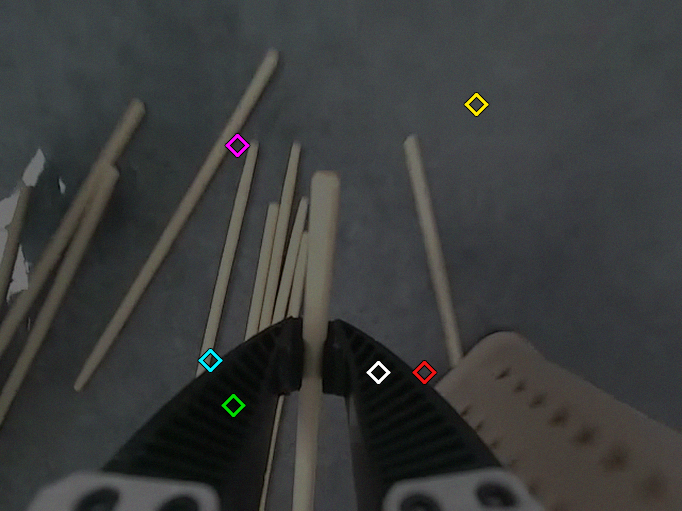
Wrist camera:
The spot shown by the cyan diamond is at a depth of 26.5 centimetres.
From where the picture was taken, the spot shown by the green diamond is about 9.8 centimetres away.
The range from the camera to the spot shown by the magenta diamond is 26.4 centimetres.
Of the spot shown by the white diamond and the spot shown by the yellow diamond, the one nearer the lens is the spot shown by the white diamond.
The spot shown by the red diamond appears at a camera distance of 28.3 centimetres.
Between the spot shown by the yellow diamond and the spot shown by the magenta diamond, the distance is 13.7 centimetres.
